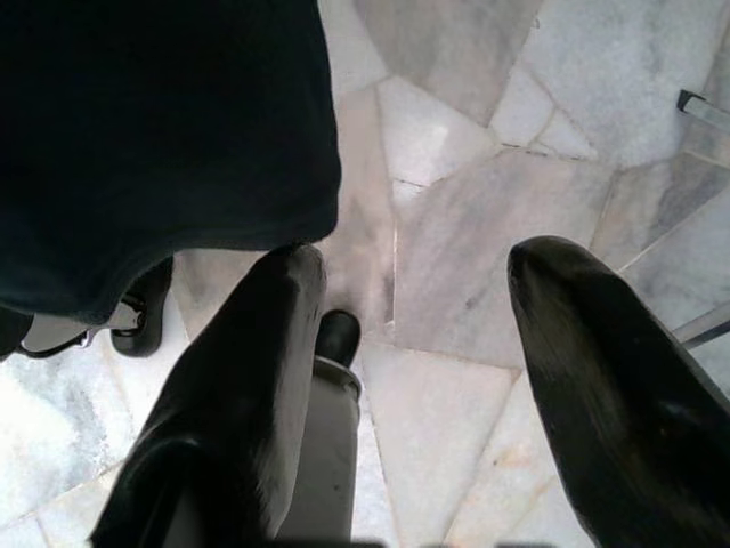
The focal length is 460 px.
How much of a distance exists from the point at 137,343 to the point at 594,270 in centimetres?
67.0

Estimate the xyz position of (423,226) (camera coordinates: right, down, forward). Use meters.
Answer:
(0.083, -0.061, 0.660)

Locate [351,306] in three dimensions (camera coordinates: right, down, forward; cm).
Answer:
(-2.0, 5.4, 66.5)

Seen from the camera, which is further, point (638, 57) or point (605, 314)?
point (638, 57)

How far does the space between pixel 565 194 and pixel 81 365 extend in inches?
29.42

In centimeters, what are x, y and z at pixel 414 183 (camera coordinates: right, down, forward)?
(7.0, -12.3, 65.8)

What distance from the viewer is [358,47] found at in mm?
654

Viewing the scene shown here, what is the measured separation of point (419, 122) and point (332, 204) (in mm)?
511

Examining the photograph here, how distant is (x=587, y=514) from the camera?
2.77 inches

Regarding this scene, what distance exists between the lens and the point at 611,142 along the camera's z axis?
0.660 meters

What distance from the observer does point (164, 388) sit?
0.214 ft

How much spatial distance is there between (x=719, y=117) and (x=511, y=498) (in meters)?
0.632

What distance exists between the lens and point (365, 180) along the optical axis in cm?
65.8

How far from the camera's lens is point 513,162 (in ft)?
2.160

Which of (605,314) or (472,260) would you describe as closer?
(605,314)

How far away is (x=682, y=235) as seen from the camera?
26.23 inches

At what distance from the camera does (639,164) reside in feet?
2.171

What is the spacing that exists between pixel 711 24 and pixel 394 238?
54.8 centimetres

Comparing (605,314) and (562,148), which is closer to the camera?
(605,314)

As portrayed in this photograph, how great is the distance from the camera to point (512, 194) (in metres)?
0.660

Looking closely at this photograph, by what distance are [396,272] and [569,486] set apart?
0.588m
